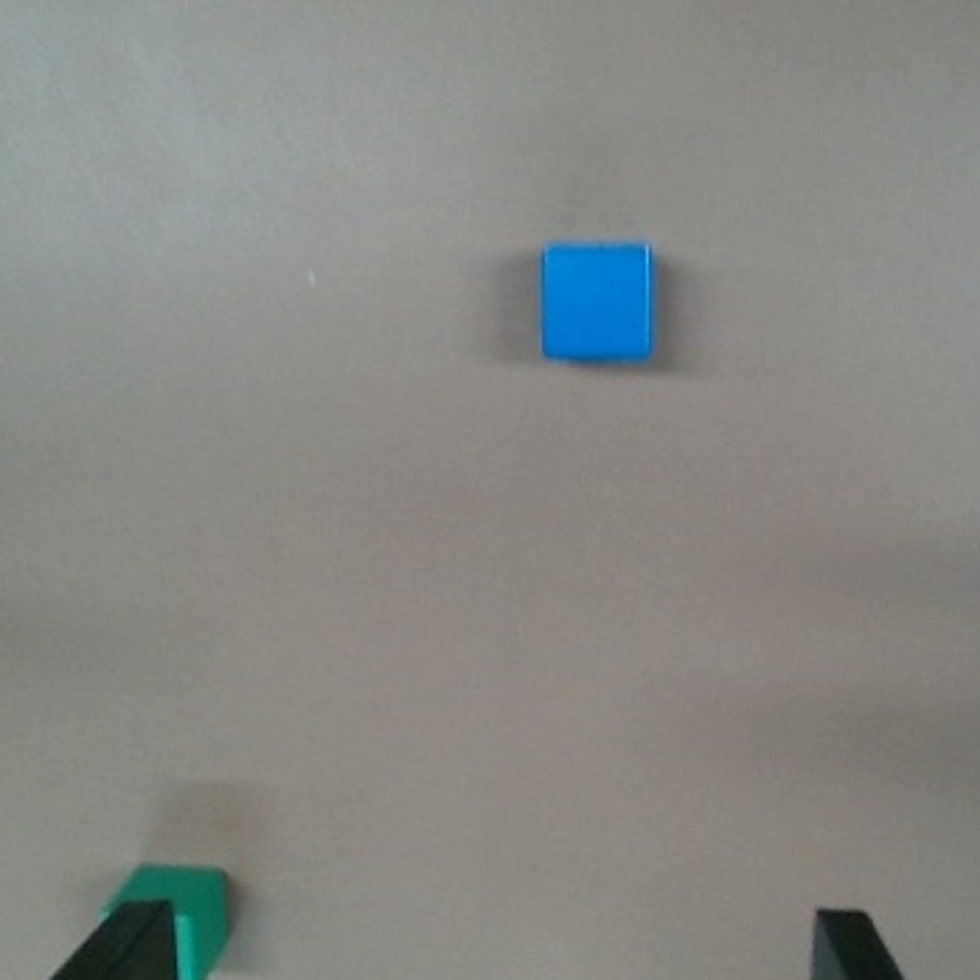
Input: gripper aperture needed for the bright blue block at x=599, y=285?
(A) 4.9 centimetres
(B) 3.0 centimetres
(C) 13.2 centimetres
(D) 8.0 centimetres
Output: (A) 4.9 centimetres
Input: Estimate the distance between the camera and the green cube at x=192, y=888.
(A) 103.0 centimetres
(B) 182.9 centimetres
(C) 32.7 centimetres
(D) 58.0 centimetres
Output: (D) 58.0 centimetres
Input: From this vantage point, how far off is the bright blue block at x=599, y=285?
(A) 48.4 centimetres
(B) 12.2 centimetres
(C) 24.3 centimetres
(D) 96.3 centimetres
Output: (A) 48.4 centimetres
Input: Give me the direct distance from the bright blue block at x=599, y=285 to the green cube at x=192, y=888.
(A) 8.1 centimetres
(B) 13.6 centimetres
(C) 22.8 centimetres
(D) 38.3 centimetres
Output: (D) 38.3 centimetres
